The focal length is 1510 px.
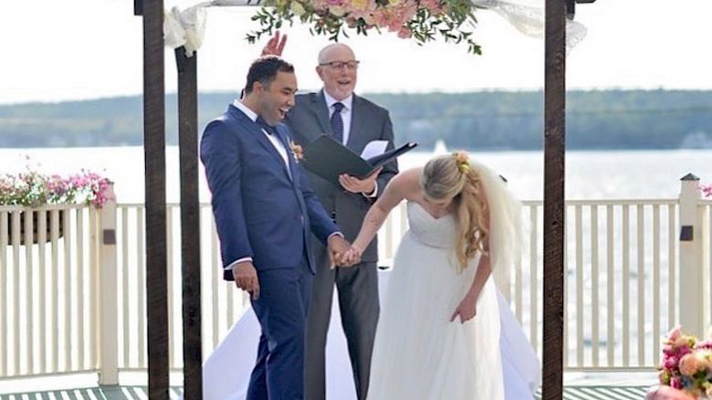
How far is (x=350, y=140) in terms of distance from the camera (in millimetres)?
6602

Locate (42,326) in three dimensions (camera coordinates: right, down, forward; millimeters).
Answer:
(-1672, 674, 8070)

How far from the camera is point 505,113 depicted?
119 ft

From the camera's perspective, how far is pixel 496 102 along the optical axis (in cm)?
3528

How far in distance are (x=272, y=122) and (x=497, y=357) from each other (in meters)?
1.28

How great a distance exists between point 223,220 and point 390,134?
1.19 m

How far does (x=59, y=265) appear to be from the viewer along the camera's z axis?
27.0 feet

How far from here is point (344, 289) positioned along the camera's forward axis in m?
6.48

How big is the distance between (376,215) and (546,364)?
3.67 ft

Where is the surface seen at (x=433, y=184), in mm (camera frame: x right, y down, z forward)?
(288, -60, 5648)

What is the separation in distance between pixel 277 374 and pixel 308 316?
67cm

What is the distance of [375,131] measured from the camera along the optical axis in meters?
6.63

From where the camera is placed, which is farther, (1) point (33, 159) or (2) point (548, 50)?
(1) point (33, 159)

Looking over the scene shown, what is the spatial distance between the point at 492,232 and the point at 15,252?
326 centimetres

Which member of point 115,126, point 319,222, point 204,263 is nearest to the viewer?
point 319,222

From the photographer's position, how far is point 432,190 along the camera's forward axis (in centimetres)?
566

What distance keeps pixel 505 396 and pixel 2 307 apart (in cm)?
277

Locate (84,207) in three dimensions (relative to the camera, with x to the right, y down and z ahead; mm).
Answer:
(-1441, 41, 8031)

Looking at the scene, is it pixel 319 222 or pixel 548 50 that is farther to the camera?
pixel 319 222

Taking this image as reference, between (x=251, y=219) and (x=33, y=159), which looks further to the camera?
(x=33, y=159)

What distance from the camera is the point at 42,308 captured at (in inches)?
319

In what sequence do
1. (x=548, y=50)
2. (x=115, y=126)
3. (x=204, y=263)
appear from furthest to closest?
1. (x=115, y=126)
2. (x=204, y=263)
3. (x=548, y=50)

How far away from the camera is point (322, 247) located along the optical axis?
6383 millimetres
